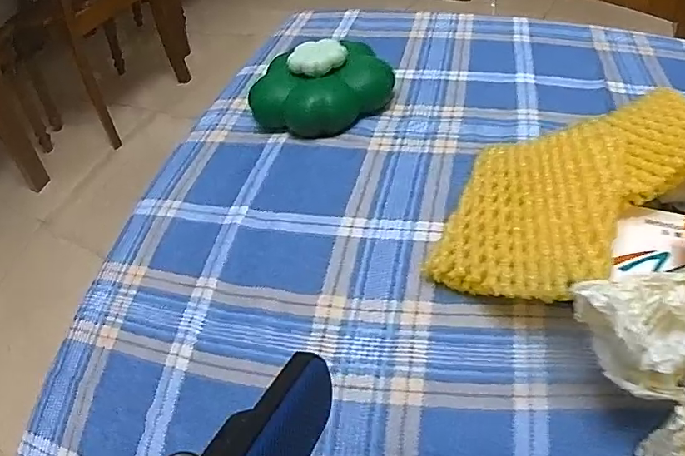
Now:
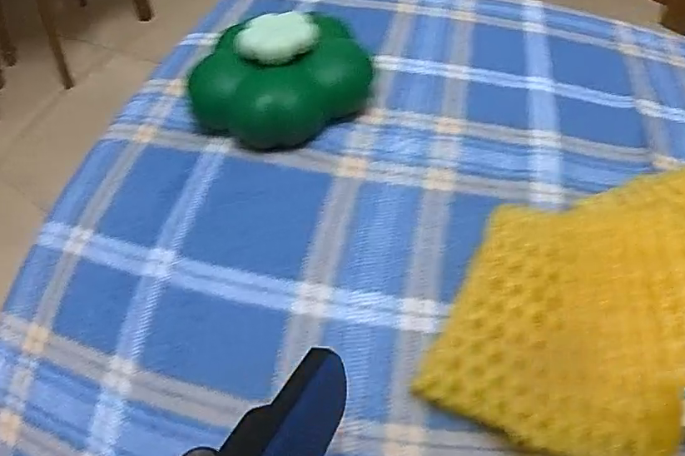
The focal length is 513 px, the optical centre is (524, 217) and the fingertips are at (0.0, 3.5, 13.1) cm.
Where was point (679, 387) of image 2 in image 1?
[610, 245]
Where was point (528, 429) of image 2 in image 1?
[502, 284]
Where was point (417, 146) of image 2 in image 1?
[428, 126]
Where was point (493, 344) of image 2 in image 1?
[479, 235]
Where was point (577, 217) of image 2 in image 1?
[538, 147]
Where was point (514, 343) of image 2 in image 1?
[493, 232]
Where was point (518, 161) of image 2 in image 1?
[506, 131]
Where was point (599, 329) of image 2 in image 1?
[553, 216]
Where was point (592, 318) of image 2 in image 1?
[547, 209]
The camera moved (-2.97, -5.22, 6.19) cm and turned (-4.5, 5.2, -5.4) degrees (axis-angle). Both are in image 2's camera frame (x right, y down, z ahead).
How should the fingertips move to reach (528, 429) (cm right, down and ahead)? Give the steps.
Match in image 1: (502, 284)
Lens distortion: small
Without the rotation = (502, 284) rotated by (4.5, -5.2, 5.4) degrees = (451, 239)
Disparity in y = 239 - 429 = -190 px
Pixels from centre = 239 - 217 = 22 px
Depth = (focal length * move down - pixels from centre * move ahead) / disparity = (513 * (-5.22) - 22 * 6.19) / (-190) = (-2677.86 - 136.18) / (-190) = -2814.04 / (-190) = 14.8 cm
Right of the camera ~ 0.1 cm
Down from the camera ~ 6.5 cm
From the fingertips = (right, down, depth) - fingertips = (0.1, 6.5, 14.8) - (0.0, 3.5, 13.1) = (0.1, 3.0, 1.7) cm
Would closing now pinch that exact spot? no
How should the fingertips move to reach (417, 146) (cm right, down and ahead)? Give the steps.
Match in image 1: (428, 126)
Lens distortion: small
Without the rotation = (428, 126) rotated by (4.5, -5.2, 5.4) degrees = (388, 70)
Disparity in y = 70 - 146 = -76 px
Pixels from centre = 70 - 217 = -147 px
Depth = (focal length * move down - pixels from centre * move ahead) / disparity = (513 * (-5.22) - (-147) * 6.19) / (-76) = (-2677.86 - (-909.93)) / (-76) = -1767.93 / (-76) = 23.3 cm
Right of the camera ~ -5.0 cm
Down from the camera ~ -3.3 cm
From the fingertips = (right, down, depth) - fingertips = (-5.0, -3.3, 23.3) - (0.0, 3.5, 13.1) = (-5.0, -6.8, 10.2) cm
Would closing now pinch that exact spot? no
